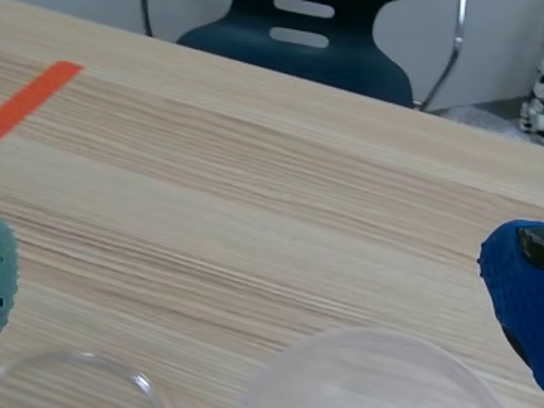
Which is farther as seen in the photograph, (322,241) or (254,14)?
(254,14)

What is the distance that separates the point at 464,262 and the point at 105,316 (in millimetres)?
196

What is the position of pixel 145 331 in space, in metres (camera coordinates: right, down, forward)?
(-0.058, 0.059, 0.272)

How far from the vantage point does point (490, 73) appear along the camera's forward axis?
1784 millimetres

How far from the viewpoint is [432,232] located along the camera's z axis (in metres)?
0.345

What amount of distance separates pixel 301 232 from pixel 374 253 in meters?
0.043

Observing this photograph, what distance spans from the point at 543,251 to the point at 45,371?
21.9 centimetres

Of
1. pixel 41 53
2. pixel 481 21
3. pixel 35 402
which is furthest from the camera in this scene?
pixel 481 21

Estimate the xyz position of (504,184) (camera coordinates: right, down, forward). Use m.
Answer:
(0.157, -0.013, 0.388)

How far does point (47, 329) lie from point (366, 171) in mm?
213

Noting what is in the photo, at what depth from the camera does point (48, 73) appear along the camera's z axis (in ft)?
1.360

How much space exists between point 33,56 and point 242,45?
0.704 m

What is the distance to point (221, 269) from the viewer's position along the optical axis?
30.4cm

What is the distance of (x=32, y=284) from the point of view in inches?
11.15

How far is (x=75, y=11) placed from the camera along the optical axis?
1.130 metres

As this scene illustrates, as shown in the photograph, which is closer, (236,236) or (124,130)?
(236,236)

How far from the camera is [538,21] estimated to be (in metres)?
1.653

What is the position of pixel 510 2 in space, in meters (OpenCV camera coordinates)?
(0.654, -0.554, 1.581)

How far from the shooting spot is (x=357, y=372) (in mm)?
267

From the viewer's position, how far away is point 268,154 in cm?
37.9

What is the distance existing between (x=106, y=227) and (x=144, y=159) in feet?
0.200

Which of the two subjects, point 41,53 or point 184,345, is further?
point 41,53

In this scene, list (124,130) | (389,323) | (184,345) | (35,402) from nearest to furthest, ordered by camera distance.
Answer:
(35,402) < (184,345) < (389,323) < (124,130)
